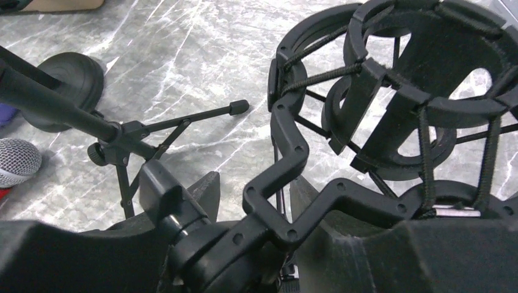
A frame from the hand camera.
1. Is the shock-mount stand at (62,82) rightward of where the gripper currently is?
no
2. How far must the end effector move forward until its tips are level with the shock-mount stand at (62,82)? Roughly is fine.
roughly 19 cm
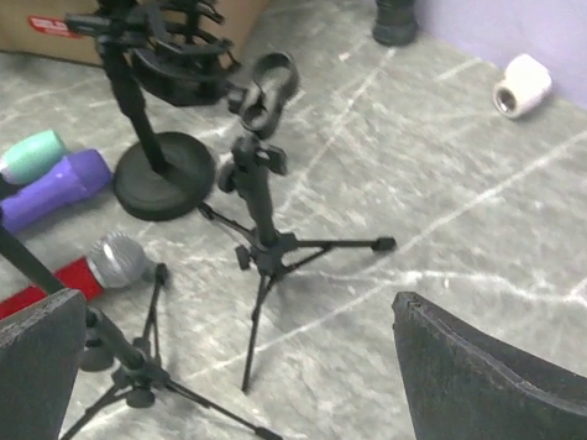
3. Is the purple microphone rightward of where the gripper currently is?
no
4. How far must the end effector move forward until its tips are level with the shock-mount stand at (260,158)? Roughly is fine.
roughly 17 cm
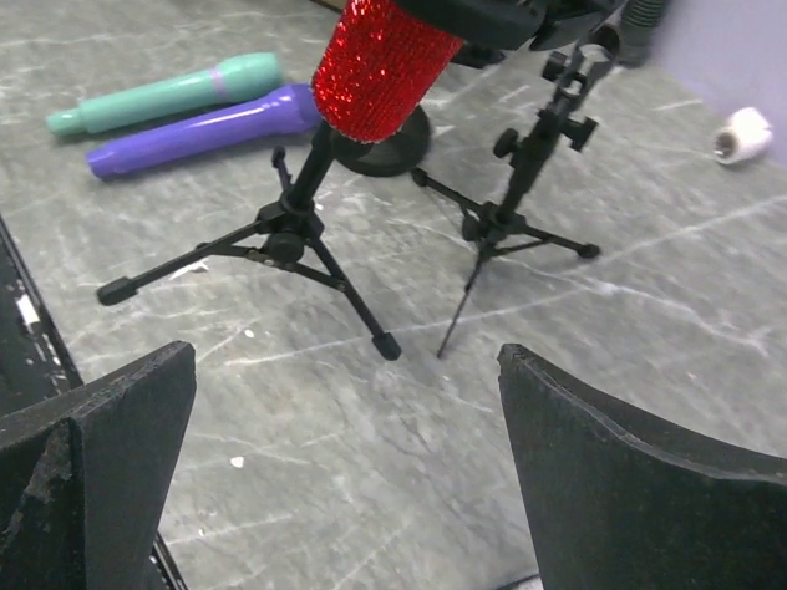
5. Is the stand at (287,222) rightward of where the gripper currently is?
no
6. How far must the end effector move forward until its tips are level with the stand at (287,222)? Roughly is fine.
roughly 17 cm
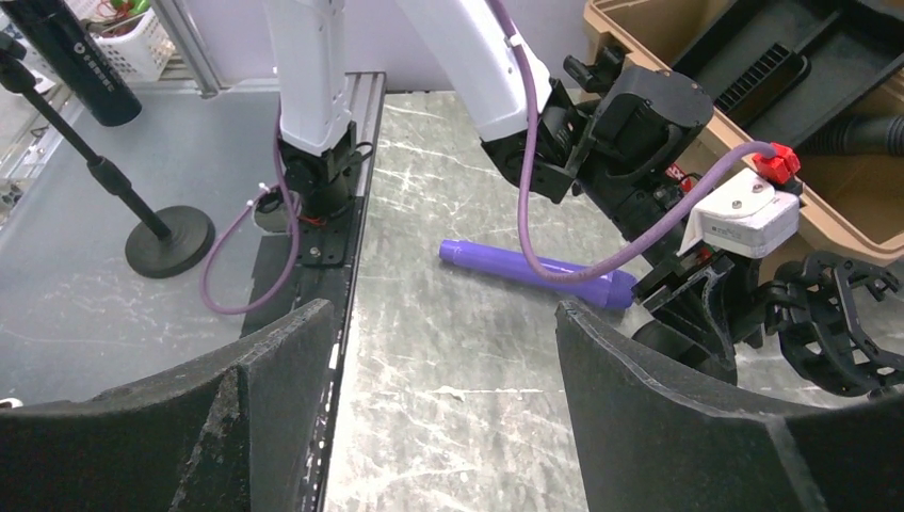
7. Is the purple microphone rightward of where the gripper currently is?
yes
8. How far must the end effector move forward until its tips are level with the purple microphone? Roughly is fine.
roughly 22 cm
